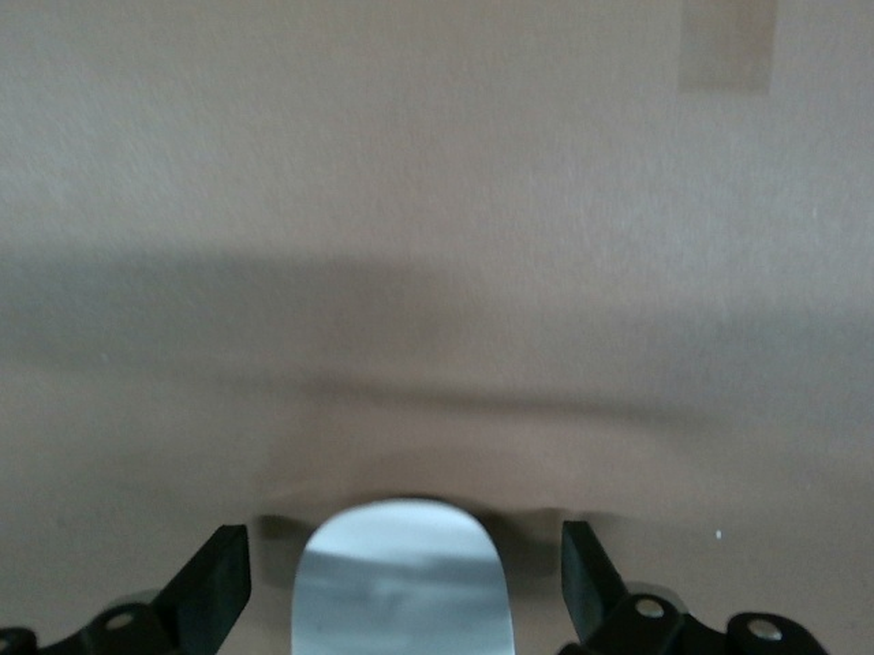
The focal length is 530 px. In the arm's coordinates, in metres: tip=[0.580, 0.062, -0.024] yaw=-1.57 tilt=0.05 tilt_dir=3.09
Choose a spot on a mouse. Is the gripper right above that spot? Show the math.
Mouse: at (404, 580)
Where the gripper would land: (408, 533)
Error right in the image ≈ 0.001 m
Error up in the image ≈ -0.004 m
Image right, in the arm's axes = (cos(yaw), sin(yaw)) = (cos(-1.57), sin(-1.57)) = (0.001, -1.000)
Image up, in the arm's axes = (-sin(yaw), cos(yaw)) = (1.000, 0.001)
Move = error right * image right + error up * image up = 0.001 * (0.001, -1.000) + (-0.004) * (1.000, 0.001) = (-0.004, -0.001) m
New position = tip + move = (0.580, 0.062) + (-0.004, -0.001) = (0.576, 0.061) m
Length of the move = sqrt((-0.004)^2 + (-0.001)^2) = 0.004 m
Lined up (within 0.02 m)? 0.004 < 0.02, so yes
